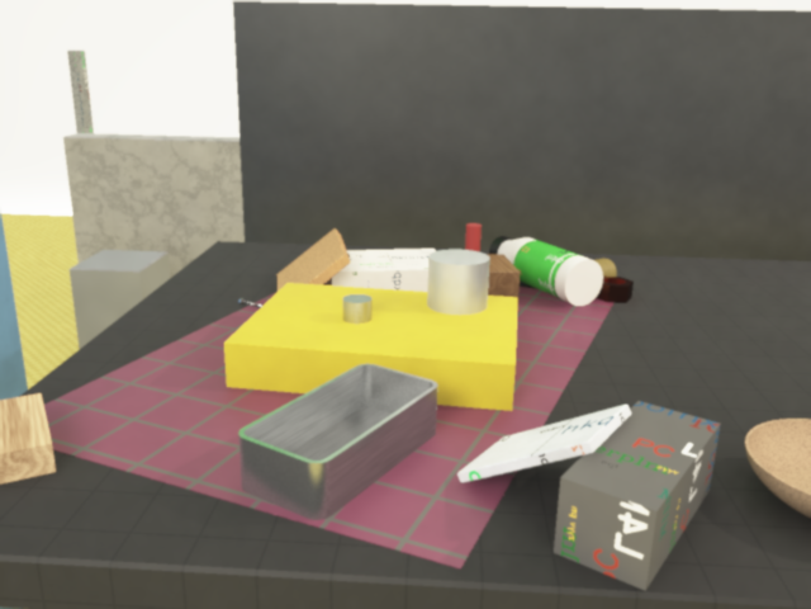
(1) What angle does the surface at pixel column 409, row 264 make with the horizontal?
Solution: 1°
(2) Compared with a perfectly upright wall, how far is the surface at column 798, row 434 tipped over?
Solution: 31°
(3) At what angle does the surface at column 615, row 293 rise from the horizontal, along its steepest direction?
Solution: 90°
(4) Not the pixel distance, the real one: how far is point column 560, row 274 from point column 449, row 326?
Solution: 0.19 metres
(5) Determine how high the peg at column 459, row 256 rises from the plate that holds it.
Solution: 0.04 metres
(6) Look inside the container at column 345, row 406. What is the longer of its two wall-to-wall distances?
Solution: 0.11 metres
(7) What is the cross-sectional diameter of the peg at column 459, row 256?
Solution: 0.05 metres
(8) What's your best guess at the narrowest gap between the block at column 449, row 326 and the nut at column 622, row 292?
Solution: 0.14 metres
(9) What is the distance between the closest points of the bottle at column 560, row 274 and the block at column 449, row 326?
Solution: 0.09 metres
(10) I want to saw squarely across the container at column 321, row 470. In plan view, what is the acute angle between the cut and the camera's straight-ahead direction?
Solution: 57°
